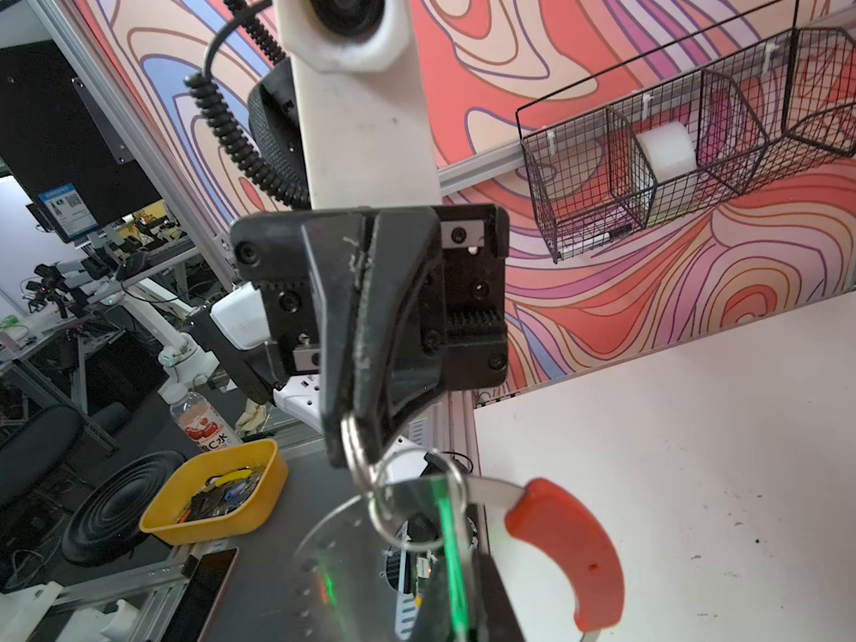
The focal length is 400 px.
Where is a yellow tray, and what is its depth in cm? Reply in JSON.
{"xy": [219, 461], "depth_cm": 79.0}
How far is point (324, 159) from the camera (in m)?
0.143
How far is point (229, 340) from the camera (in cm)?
40.9
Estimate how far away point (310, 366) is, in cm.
17.2
